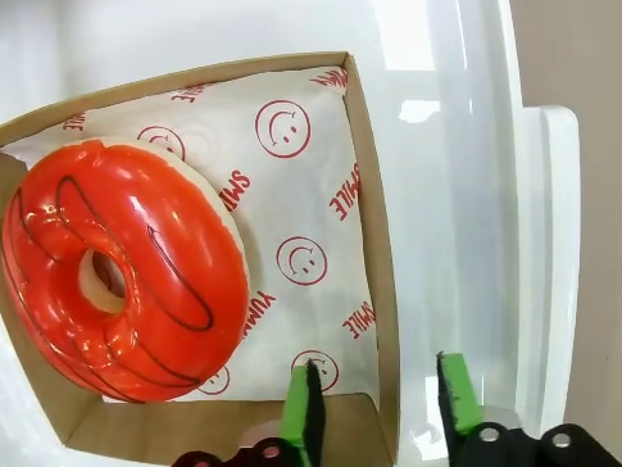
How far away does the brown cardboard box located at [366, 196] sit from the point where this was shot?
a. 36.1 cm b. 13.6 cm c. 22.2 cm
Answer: b
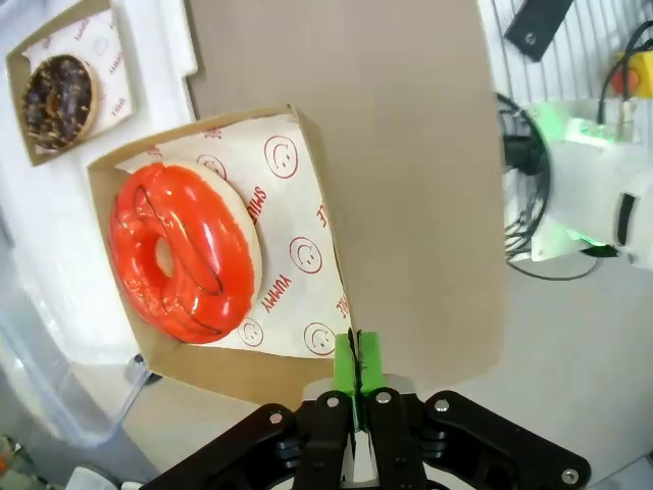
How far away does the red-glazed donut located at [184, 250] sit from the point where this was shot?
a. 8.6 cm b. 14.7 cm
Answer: b
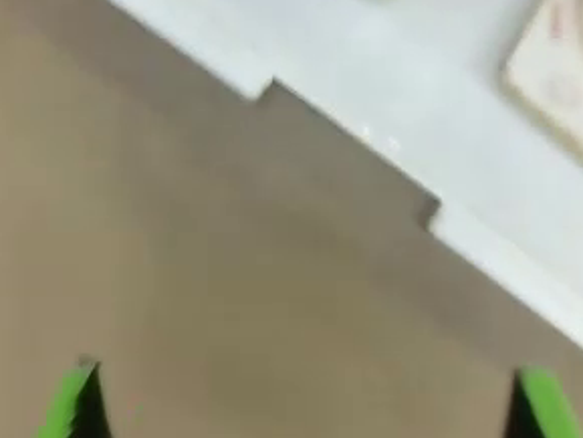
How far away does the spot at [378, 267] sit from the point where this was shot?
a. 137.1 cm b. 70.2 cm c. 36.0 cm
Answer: c
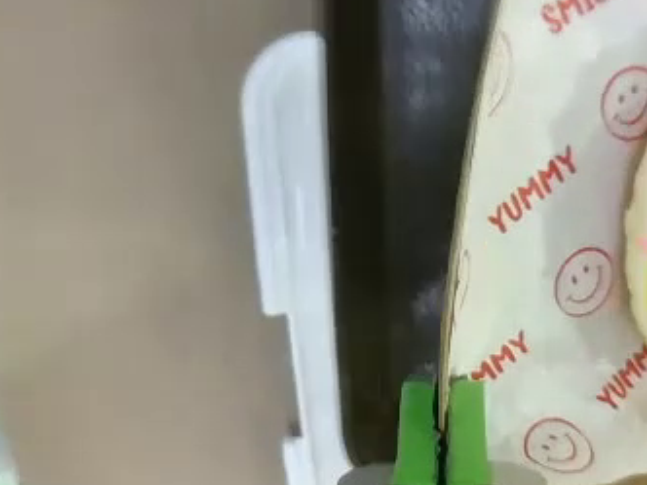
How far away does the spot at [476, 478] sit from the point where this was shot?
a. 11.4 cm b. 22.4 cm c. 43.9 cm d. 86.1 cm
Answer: a
